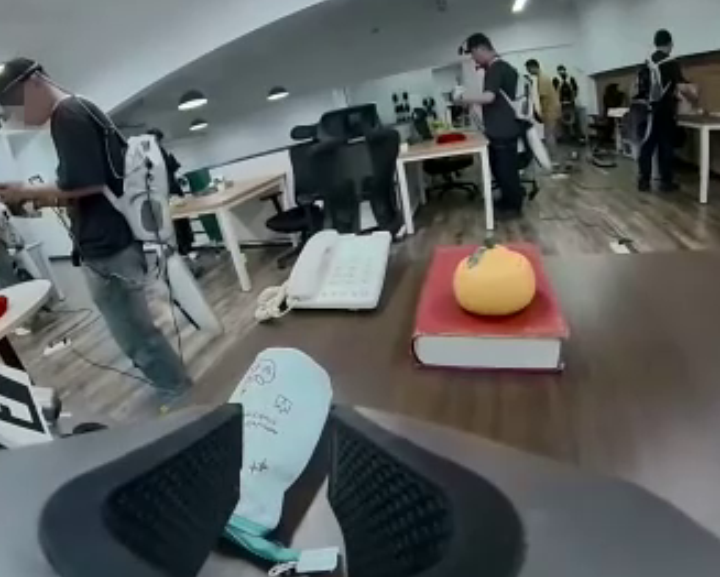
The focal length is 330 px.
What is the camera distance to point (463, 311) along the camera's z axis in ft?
1.40

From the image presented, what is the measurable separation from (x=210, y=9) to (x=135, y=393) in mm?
3279

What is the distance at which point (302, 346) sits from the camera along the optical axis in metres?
0.49

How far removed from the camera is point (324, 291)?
57.5 cm

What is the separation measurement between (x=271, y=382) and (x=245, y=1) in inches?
130.12

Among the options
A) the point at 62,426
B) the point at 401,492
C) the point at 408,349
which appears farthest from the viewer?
the point at 408,349

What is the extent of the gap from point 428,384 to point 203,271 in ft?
10.45

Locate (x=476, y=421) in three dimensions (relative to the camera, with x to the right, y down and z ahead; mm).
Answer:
(120, 134, 331)

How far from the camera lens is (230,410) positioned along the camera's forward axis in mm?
100

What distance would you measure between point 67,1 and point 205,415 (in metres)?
4.71

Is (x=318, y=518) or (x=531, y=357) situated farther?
(x=531, y=357)

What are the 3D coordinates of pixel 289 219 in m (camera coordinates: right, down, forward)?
(-0.558, -0.558, 2.569)

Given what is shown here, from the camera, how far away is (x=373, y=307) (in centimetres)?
54.4

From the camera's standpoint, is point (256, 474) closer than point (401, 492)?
No

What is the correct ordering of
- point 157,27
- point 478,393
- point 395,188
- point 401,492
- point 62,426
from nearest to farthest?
point 401,492
point 62,426
point 478,393
point 395,188
point 157,27

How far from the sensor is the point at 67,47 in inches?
89.81

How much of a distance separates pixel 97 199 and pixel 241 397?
1056 mm

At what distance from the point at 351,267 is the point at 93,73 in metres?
4.46

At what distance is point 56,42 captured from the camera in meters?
2.18

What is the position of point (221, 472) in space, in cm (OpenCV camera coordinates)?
(-4.0, 5.9, 9.2)

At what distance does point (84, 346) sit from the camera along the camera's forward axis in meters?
2.02

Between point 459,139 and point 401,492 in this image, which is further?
point 459,139

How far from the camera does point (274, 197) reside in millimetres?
2764
